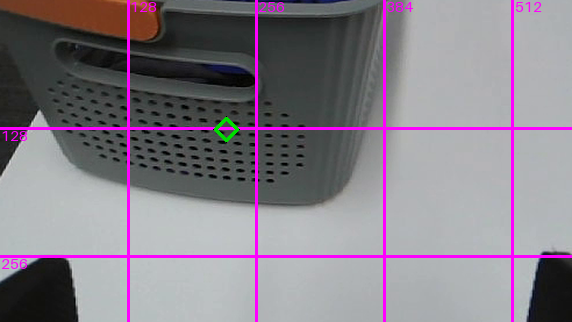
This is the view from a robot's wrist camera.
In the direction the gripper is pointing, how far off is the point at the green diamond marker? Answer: 23.9 centimetres
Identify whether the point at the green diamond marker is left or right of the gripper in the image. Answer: Left
